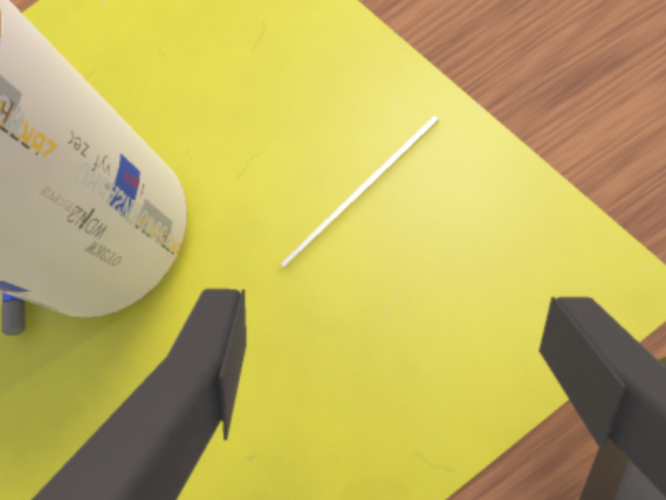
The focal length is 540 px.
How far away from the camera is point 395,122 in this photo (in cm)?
21.4

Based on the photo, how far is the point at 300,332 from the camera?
19.2cm

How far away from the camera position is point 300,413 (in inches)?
7.20

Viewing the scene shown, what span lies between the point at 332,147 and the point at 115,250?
9.2 cm

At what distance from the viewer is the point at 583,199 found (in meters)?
0.191

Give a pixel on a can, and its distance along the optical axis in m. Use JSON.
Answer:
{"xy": [3, 150], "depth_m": 0.124}

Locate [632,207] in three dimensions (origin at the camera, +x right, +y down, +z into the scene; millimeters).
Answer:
(101, -14, 188)

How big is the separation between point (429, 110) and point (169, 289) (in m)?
0.124

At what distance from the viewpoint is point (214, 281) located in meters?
0.205

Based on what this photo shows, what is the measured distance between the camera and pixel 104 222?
0.164 meters

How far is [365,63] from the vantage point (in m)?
0.227

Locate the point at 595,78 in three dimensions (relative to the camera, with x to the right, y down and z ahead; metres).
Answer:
(0.098, -0.064, 0.207)

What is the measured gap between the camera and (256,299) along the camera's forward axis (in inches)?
7.86
